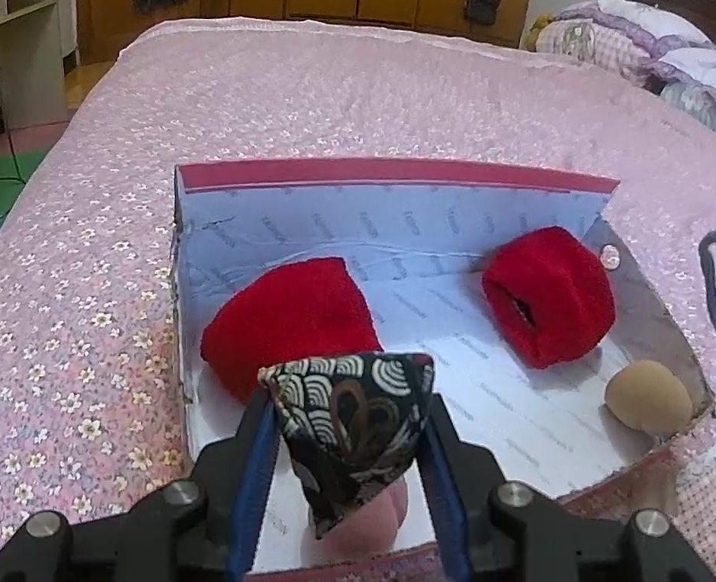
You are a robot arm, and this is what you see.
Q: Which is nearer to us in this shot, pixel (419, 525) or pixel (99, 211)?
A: pixel (419, 525)
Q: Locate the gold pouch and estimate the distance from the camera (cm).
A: can't see any gold pouch
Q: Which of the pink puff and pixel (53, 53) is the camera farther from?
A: pixel (53, 53)
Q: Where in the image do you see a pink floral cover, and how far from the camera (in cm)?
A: (362, 99), 63cm
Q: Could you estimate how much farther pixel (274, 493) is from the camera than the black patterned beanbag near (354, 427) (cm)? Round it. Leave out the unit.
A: 9
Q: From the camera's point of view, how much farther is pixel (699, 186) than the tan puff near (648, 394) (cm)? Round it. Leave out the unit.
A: 41
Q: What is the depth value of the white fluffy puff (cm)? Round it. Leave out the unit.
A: white fluffy puff not found
